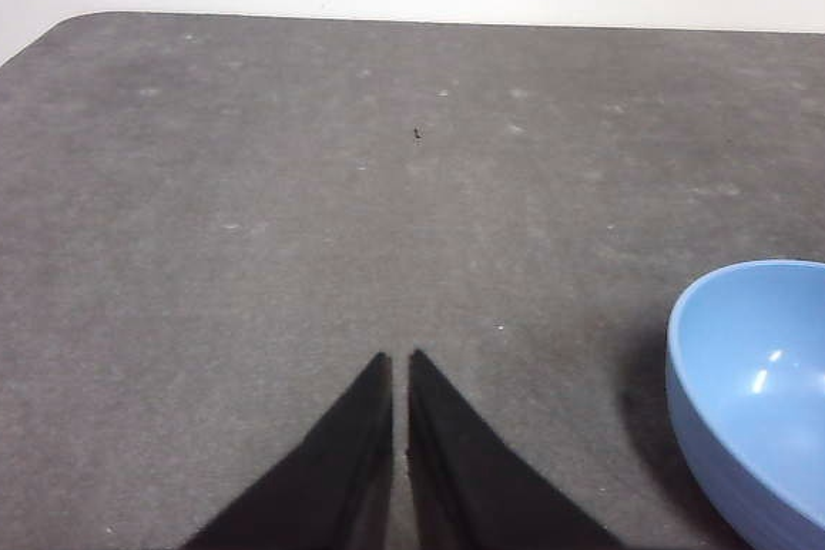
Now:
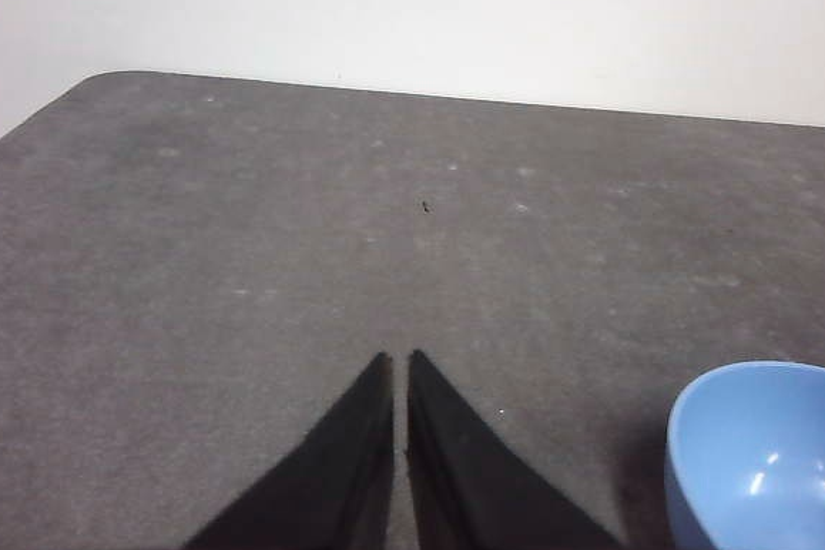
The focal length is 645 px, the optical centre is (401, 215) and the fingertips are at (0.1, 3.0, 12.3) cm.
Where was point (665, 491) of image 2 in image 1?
[666, 395]
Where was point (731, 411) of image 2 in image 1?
[731, 311]
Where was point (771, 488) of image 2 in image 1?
[774, 385]
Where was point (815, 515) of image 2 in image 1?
[819, 409]
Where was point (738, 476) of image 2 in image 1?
[741, 375]
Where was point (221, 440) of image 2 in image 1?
[219, 370]
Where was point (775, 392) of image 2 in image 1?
[773, 290]
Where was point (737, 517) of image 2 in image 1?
[741, 416]
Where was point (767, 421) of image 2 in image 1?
[767, 319]
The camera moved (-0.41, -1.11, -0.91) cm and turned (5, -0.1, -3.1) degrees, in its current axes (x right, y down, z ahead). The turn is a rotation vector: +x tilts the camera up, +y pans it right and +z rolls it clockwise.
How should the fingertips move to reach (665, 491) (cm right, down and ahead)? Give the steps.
Match in image 1: (666, 395)
Lens distortion: small, but the shift is too small to rely on once the turn is undone
Estimated depth ≈ 23.2 cm
Right of the camera ≈ 9.4 cm
Down from the camera ≈ 9.8 cm
From the fingertips = (right, down, depth) - fingertips = (9.4, 9.8, 23.2) - (0.1, 3.0, 12.3) = (9.3, 6.8, 10.9) cm
Is that point where the fingertips would close? no
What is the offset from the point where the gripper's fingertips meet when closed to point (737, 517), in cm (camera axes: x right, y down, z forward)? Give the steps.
Match in image 1: (741, 416)
Lens distortion: small
Corrected for the turn = (741, 416) rotated by (-5, 0.1, 3.1) degrees = (740, 499)
Parallax in y = 499 - 517 = -18 px
Pixels from centre = 499 - 215 = 284 px
Depth = (focal length × move down - pixels from centre × move ahead) / parallax = (645 × (-1.11) - 284 × (-0.91)) / (-18) = (-715.95 - (-258.44)) / (-18) = -457.51 / (-18) = 25.4 cm
Right of the camera ≈ 13.1 cm
Down from the camera ≈ 11.8 cm
From the fingertips = (right, down, depth) - fingertips = (13.1, 11.8, 25.4) - (0.1, 3.0, 12.3) = (13.0, 8.8, 13.1) cm
Is that point where the fingertips would close? no
